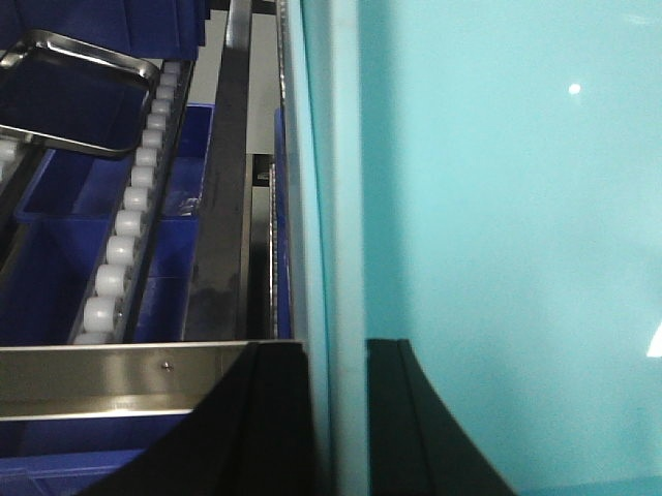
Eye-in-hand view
(1) Looking at this photo, what's the depth of the spot at pixel (289, 347)? Report lengths in inches. Digits only.
Solution: 4.2
(2) distance from the spot at pixel (532, 375) to the spot at pixel (153, 471)? Report lengths in inches. Digits only.
Solution: 6.5
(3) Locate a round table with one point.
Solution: Not in this picture.
(4) How far into the scene is the metal tray, counting from the camera? Report lengths in inches. Digits only.
Solution: 23.8
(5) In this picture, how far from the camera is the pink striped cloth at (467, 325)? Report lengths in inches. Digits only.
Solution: No pink striped cloth visible.
